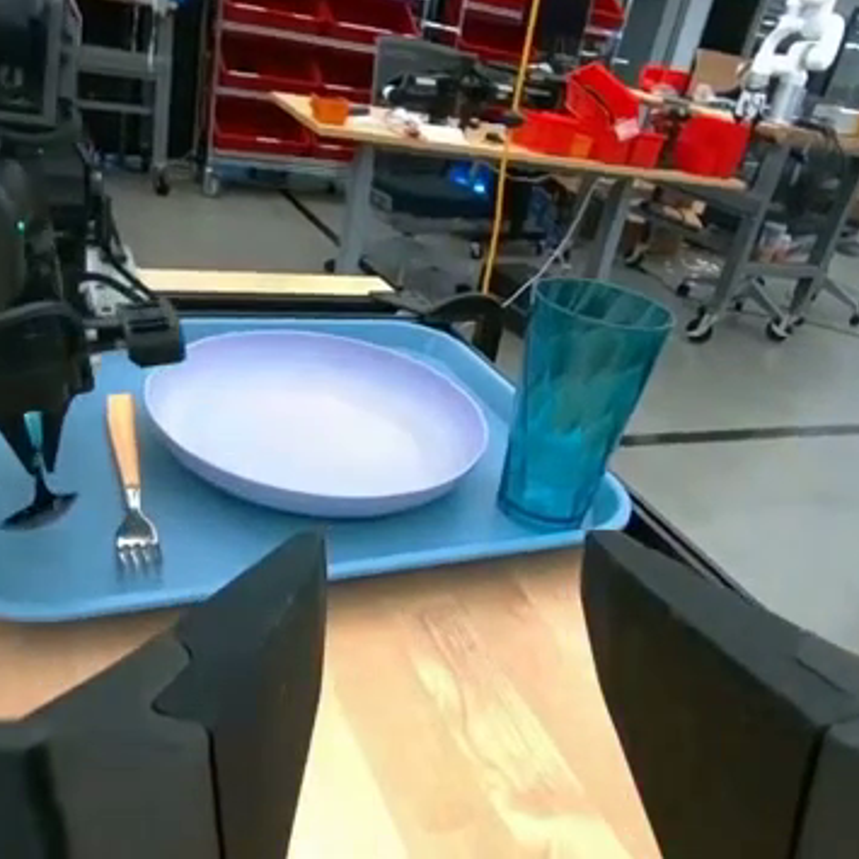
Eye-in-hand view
The sideways correction needed to align the end effector with the tray near (37,577) is 18.8 cm to the left.
Distance from the claw tips to the fork is estimated at 35.7 cm.
The forward offset of the tray near (37,577) from the gripper's fingertips along the gripper's pointing direction is 25.5 cm.
